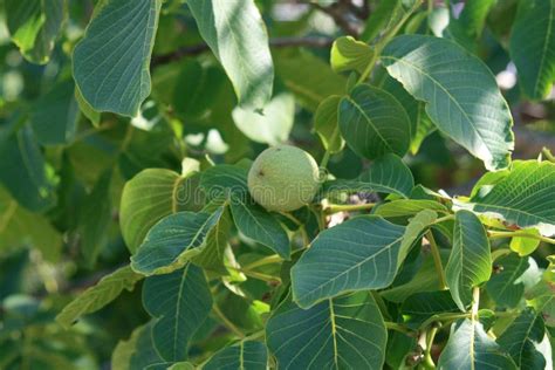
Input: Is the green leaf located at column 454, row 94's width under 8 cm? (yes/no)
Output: Yes
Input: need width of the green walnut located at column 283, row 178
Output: 4.3 cm
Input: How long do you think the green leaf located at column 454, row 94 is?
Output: 10.1 cm
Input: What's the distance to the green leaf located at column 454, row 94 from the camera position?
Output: 92.5 cm
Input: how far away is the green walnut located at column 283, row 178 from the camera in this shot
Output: 92.0 cm
